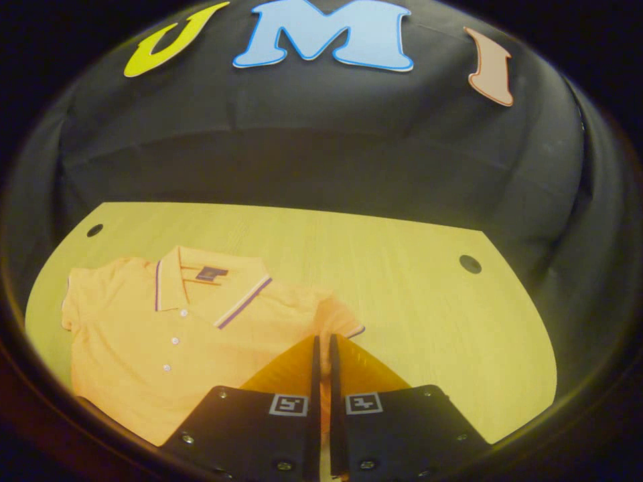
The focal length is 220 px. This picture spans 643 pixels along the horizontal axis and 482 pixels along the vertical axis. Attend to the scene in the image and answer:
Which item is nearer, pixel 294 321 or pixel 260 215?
pixel 294 321

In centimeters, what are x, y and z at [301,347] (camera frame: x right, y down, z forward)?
(-1.2, 7.3, 11.5)

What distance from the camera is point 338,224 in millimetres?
396

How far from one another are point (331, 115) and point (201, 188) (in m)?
0.33

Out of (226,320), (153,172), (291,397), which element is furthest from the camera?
(153,172)

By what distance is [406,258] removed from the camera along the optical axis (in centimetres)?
33.4

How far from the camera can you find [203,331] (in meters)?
0.19

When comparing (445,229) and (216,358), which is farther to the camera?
(445,229)

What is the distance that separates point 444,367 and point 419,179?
39.1 centimetres

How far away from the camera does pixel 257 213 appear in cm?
40.3

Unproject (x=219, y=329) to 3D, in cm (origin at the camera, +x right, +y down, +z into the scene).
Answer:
(-11.3, 11.0, 19.8)

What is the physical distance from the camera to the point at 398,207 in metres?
0.44

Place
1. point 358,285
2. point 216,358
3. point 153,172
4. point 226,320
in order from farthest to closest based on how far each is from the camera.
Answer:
1. point 153,172
2. point 358,285
3. point 226,320
4. point 216,358

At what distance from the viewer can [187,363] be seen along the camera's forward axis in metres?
0.15

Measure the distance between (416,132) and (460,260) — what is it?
29.4 centimetres

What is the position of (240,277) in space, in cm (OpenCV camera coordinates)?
(-10.8, 5.5, 26.8)

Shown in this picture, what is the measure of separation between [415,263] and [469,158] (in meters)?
0.30

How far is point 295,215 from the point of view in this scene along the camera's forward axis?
40.6 cm

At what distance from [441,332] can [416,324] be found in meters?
0.04

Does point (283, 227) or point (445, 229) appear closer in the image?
point (283, 227)

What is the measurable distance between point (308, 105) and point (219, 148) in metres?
0.20

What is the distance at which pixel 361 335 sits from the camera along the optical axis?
0.22m

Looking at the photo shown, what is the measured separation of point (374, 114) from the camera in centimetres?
32.5
